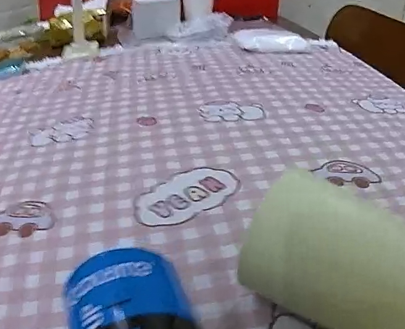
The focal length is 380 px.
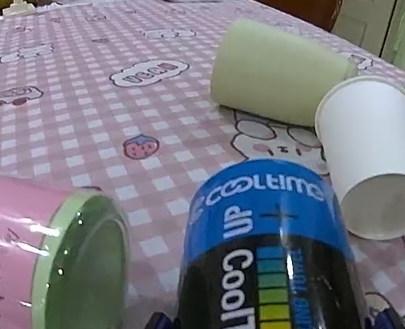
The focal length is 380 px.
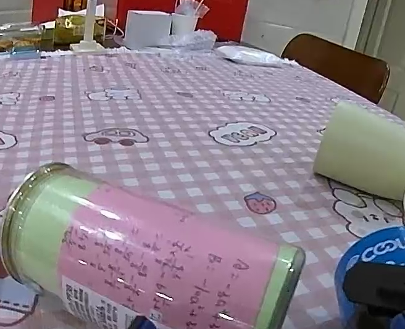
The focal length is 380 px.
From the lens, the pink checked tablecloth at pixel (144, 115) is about 46 centimeters away.
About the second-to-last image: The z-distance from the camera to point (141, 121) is 30 centimeters.
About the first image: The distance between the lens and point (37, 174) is 36 centimeters.
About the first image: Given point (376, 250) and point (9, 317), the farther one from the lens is point (9, 317).
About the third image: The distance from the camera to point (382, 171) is 31 centimeters.
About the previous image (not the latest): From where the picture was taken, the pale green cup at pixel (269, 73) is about 28 centimeters away.
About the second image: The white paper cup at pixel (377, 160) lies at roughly 18 centimeters from the camera.
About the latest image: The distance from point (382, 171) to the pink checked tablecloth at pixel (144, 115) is 28 centimeters.
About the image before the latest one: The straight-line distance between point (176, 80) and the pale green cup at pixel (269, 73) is 13 centimeters.
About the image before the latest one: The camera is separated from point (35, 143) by 27 centimeters.
